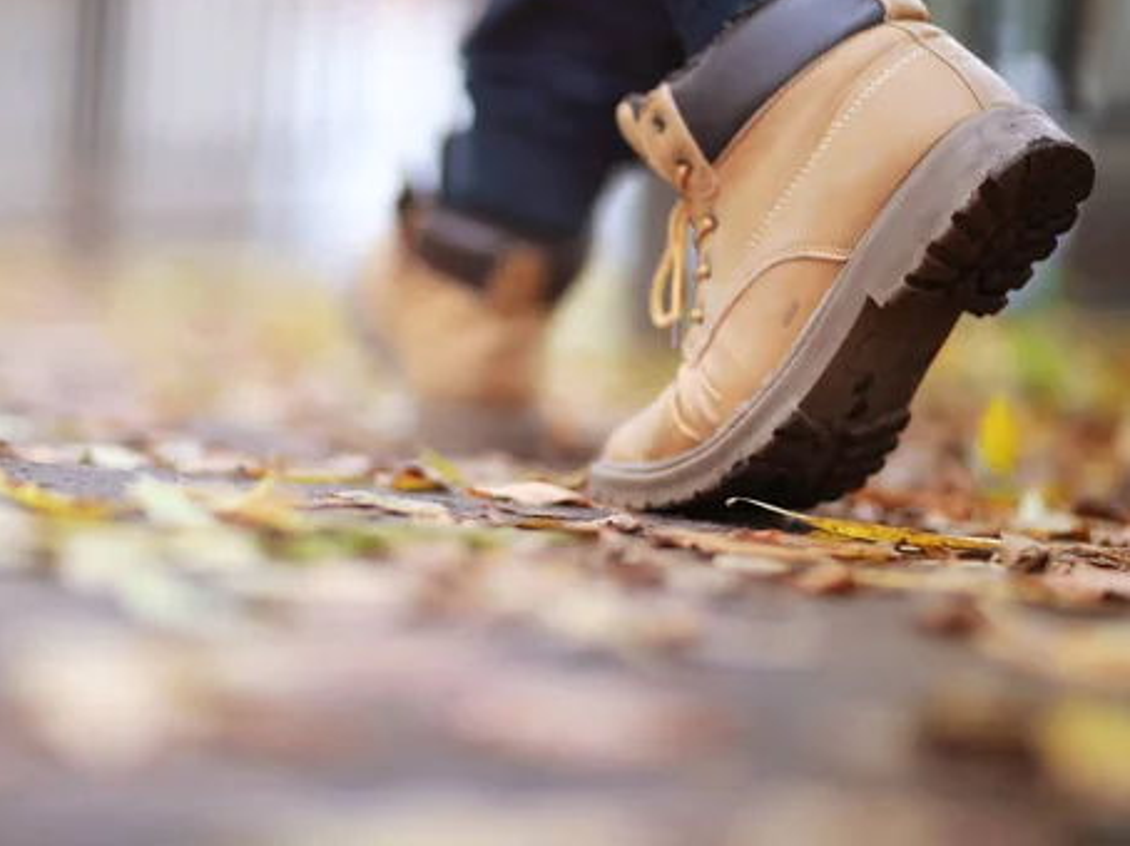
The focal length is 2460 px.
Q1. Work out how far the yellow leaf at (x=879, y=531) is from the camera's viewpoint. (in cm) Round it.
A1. 109 cm from the camera.

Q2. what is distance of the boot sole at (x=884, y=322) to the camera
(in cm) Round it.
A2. That's 106 cm.

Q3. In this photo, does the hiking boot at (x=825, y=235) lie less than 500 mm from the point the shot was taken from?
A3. no

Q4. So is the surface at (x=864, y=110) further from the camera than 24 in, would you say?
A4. yes

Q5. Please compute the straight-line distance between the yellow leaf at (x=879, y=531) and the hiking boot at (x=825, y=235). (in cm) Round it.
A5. The distance is about 13 cm.

